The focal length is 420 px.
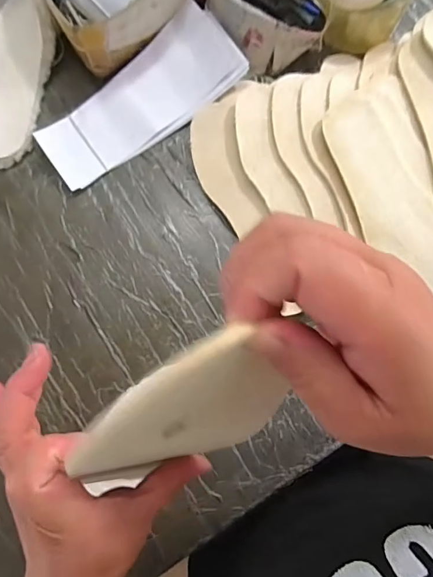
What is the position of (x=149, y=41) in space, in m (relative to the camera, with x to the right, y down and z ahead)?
(-0.085, -0.308, 0.540)

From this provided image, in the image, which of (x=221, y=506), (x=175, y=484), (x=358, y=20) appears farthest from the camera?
(x=358, y=20)

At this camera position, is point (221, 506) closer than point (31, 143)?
Yes

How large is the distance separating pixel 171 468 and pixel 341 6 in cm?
52.0

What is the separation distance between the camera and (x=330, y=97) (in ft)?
1.676

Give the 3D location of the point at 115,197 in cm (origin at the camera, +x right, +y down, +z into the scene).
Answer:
(-12.8, -11.4, 53.8)

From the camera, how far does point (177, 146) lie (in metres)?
0.544

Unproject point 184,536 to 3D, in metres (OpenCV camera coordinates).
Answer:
(-0.037, 0.279, 0.463)

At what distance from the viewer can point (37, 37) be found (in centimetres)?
53.6

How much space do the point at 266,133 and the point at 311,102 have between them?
0.063 m

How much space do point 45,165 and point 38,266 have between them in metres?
0.130

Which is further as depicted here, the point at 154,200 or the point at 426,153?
the point at 154,200

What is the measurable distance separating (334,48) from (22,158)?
0.422 m

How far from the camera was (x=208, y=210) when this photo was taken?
532 millimetres

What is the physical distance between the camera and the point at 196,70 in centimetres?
53.2

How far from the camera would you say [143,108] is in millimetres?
545

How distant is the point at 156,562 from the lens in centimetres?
45.9

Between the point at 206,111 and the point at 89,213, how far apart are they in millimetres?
194

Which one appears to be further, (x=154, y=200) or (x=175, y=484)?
(x=154, y=200)

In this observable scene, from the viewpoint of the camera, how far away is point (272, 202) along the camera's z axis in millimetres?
504

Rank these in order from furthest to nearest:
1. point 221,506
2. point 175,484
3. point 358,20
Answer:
point 358,20 > point 221,506 > point 175,484

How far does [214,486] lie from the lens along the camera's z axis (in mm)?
472

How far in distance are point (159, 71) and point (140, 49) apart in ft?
0.120
